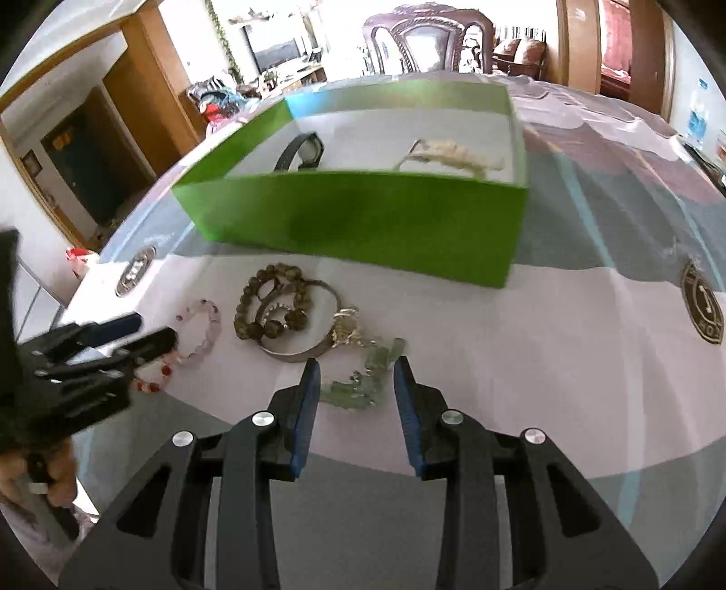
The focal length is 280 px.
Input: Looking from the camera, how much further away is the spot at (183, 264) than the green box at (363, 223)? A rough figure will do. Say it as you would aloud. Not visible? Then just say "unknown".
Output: ninety-one millimetres
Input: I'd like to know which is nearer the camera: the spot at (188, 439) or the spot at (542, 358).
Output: the spot at (188, 439)
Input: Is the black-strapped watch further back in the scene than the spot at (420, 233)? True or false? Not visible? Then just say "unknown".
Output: true
